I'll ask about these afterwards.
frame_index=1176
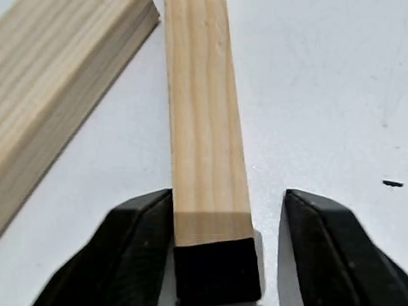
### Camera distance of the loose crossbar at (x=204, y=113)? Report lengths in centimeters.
Somewhere near 10.1 centimeters.

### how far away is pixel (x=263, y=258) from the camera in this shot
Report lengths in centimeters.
Pixel (x=263, y=258) sits about 8.7 centimeters away.

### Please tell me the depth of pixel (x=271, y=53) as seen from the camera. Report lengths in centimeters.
Roughly 11.6 centimeters from the viewpoint.

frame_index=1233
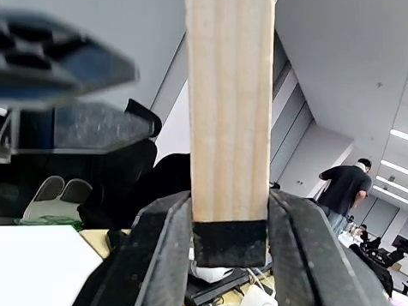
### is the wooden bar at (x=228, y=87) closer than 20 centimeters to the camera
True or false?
true

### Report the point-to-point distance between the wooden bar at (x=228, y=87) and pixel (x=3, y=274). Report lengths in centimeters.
~52.6 centimeters

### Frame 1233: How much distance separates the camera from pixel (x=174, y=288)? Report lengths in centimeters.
The camera is 6.9 centimeters from pixel (x=174, y=288).

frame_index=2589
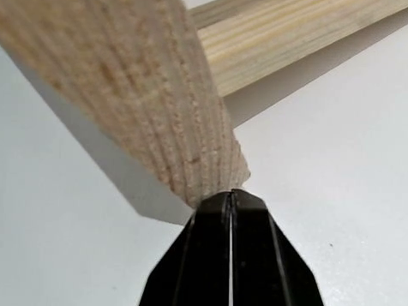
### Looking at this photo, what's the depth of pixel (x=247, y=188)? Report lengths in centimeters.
The camera is 11.3 centimeters from pixel (x=247, y=188).

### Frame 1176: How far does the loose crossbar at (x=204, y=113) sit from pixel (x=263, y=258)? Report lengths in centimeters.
Approximately 5.7 centimeters.

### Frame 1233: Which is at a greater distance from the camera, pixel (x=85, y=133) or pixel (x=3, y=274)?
Pixel (x=3, y=274) is the more distant one.

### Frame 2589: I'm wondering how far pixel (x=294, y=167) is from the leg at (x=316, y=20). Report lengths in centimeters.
I get 6.5 centimeters.

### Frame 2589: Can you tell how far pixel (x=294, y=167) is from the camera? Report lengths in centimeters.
About 11.4 centimeters from the camera.

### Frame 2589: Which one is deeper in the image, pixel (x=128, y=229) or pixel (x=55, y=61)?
I'd go with pixel (x=128, y=229).

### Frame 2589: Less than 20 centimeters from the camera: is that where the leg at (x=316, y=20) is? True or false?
true

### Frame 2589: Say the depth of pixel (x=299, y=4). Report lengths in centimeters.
About 12.3 centimeters.

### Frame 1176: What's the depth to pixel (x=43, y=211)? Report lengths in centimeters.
10.3 centimeters or so.

